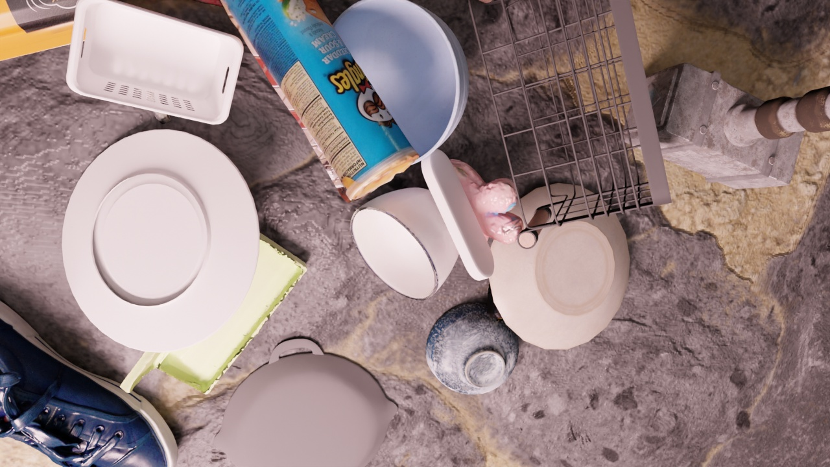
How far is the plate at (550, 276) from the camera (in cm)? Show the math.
Edge pixels: (559, 183), (559, 349)
Real size ≈ 18.7 cm
Apparent size = 349 − 183 = 166 px
Focal length ≈ 600 px
Depth = focal length × real size ÷ apparent size = 600 × 18.7 ÷ 166 = 67.6 cm
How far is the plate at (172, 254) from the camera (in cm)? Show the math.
Edge pixels: (159, 130), (159, 351)
Real size ≈ 20.5 cm
Apparent size = 351 − 130 = 221 px
Depth = focal length × real size ÷ apparent size = 600 × 20.5 ÷ 221 = 55.7 cm
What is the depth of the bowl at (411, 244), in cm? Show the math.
Edge pixels: (381, 195), (429, 297)
Real size ≈ 11.6 cm
Apparent size = √((429 − 381)² + (297 − 195)²) = 113 px
Depth = focal length × real size ÷ apparent size = 600 × 11.6 ÷ 113 = 61.6 cm
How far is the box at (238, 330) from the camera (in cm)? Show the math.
Edge pixels: (277, 243), (130, 391)
Real size ≈ 21.6 cm
Apparent size = √((277 − 130)² + (391 − 243)²) = 209 px
Depth = focal length × real size ÷ apparent size = 600 × 21.6 ÷ 209 = 62.0 cm
